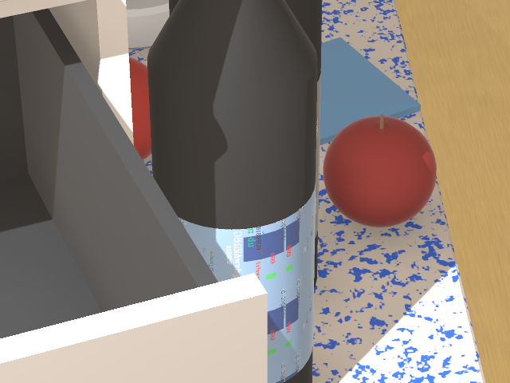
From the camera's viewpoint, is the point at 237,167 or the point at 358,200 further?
the point at 358,200

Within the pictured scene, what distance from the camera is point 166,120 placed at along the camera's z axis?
0.945 meters

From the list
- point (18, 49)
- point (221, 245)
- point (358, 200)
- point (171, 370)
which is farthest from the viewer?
point (358, 200)

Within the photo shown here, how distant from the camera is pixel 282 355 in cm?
102.9

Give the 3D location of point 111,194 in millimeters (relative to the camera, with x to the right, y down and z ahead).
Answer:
(-62, 1, 799)

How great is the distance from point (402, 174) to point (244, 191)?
0.248 m

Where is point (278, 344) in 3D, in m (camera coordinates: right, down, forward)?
(0.013, 0.084, 1.022)

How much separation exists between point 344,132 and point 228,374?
54.8cm

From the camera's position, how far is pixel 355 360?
3.663 ft

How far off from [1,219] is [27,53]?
90mm

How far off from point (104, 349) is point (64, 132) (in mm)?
236

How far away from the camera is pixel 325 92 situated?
1.344 m

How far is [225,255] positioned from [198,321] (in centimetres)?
32.8

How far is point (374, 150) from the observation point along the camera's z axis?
46.52 inches

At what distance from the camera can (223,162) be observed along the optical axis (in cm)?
94.2

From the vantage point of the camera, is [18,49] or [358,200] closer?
[18,49]

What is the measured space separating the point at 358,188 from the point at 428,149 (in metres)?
0.055

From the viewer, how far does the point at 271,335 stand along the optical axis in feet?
3.331

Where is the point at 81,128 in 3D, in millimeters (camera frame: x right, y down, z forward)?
(-77, -28, 823)

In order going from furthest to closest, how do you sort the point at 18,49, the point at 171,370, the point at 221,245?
the point at 221,245
the point at 18,49
the point at 171,370

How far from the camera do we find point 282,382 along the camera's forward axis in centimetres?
104.1

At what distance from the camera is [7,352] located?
2.059 feet
